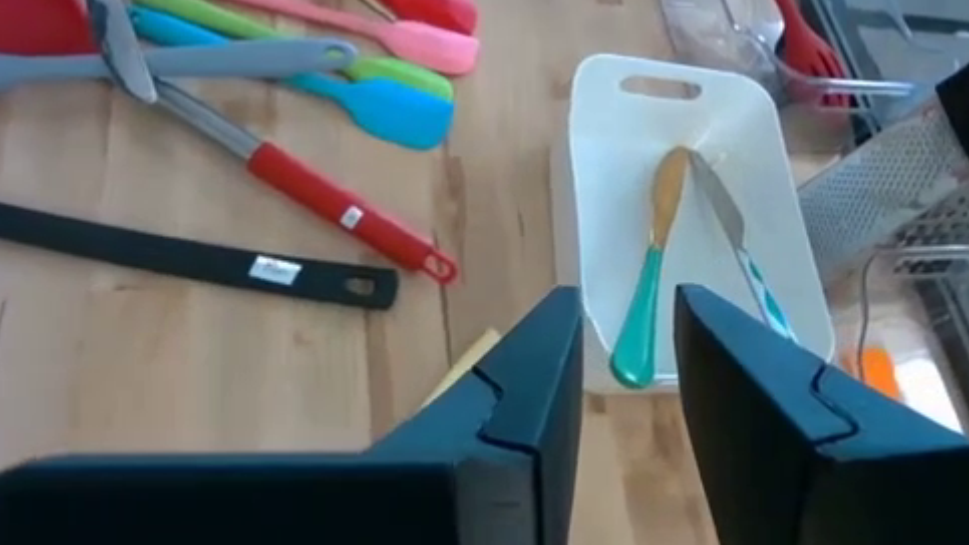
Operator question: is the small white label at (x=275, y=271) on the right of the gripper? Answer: no
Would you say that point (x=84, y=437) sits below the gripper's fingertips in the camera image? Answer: Yes.
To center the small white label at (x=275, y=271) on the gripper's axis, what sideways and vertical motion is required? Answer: You'd move 17.3 centimetres to the left and 9.9 centimetres down.
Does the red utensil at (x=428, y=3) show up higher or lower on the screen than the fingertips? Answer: The red utensil at (x=428, y=3) is higher in the picture.
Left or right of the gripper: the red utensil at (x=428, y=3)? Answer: It's left for the red utensil at (x=428, y=3).
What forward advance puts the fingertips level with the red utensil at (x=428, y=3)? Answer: Around 39.4 centimetres to go.
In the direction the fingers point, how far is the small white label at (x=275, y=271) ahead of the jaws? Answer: I'd say 22.0 centimetres.
